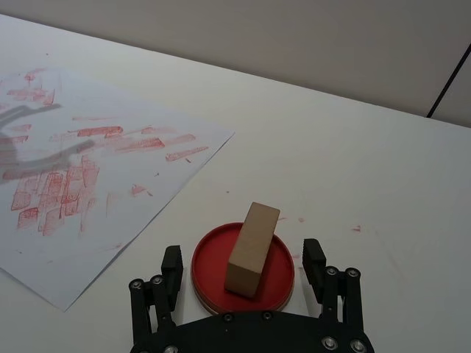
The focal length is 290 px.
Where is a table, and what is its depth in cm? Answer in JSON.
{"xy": [353, 169], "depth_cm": 27.4}
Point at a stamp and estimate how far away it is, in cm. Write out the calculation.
Position in the image: (252, 248)
Opposite edges: (237, 294), (263, 204)
Apparent size = √((263 - 237)² + (294 - 204)²) = 94 px
Physical size ≈ 5.2 cm
Depth = focal length · physical size / apparent size = 290 · 5.2 / 94 = 16.0 cm
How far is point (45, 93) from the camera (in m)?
0.317
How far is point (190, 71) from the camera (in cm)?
39.3
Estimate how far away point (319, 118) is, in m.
0.333
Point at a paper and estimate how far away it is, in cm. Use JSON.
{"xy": [110, 169], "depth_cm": 24.1}
